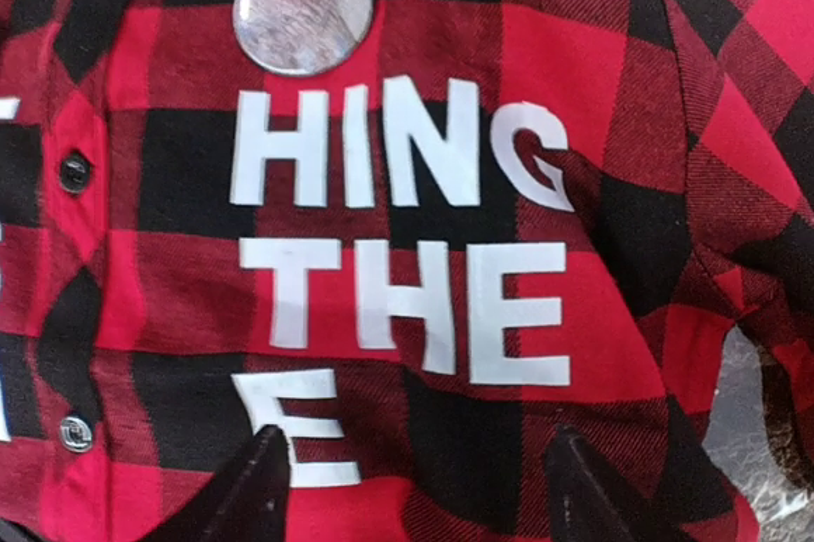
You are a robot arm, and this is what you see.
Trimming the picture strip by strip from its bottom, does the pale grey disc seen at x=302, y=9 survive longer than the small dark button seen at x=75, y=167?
Yes
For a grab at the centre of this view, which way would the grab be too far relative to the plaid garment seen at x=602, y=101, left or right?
Left
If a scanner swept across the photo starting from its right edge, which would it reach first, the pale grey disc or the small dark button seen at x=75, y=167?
The pale grey disc
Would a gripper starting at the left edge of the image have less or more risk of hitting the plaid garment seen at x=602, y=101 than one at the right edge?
Less
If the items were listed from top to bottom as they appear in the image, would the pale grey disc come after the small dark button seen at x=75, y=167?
No
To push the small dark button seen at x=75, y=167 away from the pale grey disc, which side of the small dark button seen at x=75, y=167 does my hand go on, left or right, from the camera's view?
Right
